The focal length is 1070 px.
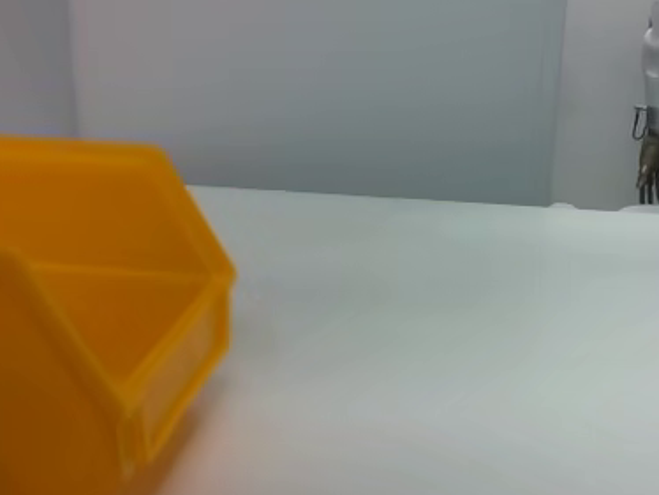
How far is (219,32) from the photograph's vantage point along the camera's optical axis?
2.818ft

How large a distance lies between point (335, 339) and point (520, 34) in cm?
37.2

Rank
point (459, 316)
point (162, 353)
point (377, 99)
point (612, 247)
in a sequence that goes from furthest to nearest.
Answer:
point (377, 99) > point (612, 247) > point (459, 316) > point (162, 353)

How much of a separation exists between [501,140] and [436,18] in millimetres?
114

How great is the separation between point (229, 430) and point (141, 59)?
45.3 cm

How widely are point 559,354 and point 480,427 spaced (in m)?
0.093

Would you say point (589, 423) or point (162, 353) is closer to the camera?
point (162, 353)

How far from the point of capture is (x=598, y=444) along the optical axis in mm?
483

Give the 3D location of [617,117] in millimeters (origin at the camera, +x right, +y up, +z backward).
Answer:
(661, 300, -2450)

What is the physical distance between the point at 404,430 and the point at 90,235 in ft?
0.573

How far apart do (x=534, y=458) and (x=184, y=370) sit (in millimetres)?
159

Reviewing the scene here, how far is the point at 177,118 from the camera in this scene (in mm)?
888

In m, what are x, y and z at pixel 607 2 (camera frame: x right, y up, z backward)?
(0.613, 0.542, -2.372)

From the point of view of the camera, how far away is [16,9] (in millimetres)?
779

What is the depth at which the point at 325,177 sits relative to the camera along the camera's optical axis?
89.6 cm

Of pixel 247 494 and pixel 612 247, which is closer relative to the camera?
pixel 247 494

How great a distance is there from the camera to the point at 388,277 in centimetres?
67.4

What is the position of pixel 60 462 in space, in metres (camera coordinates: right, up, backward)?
(-0.102, -0.082, -0.413)

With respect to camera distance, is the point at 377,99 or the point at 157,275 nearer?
the point at 157,275

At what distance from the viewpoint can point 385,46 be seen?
85.5 centimetres

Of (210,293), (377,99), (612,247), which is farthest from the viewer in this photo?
(377,99)

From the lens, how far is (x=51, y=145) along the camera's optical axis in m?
0.512

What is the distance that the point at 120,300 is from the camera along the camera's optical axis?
52.0 cm
